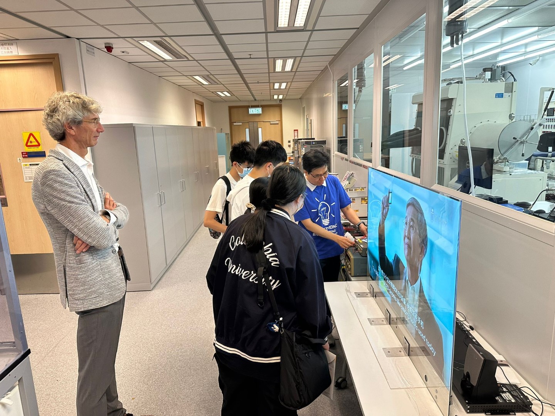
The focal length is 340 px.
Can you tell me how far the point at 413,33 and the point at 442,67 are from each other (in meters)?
1.12

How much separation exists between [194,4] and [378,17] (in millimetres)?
1725

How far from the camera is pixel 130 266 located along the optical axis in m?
3.77

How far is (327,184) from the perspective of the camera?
243cm

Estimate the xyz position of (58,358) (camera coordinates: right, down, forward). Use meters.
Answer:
(-1.70, 1.17, 2.62)

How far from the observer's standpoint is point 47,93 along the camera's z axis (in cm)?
366

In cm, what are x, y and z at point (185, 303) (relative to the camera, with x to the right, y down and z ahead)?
(-95, 98, 348)

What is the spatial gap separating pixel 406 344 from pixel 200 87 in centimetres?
814

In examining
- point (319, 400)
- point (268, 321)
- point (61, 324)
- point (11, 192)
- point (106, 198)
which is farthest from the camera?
point (11, 192)

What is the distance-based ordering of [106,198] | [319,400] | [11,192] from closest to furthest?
[106,198], [319,400], [11,192]

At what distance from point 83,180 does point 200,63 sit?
14.6ft

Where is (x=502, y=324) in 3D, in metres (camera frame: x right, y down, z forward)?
(1.04, 0.54, 1.56)

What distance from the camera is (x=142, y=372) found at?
96.1 inches

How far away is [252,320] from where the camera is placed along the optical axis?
1.31 m

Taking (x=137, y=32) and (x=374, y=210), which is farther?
(x=137, y=32)

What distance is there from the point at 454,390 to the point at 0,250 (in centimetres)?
171

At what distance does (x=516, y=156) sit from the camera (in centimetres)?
207

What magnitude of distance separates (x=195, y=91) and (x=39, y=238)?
21.4 ft

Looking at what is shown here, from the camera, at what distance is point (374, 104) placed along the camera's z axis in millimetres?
3553

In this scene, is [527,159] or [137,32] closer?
[527,159]

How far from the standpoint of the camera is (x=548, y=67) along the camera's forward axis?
4.54 meters

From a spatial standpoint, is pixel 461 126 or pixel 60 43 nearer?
pixel 461 126

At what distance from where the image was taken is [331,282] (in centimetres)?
235
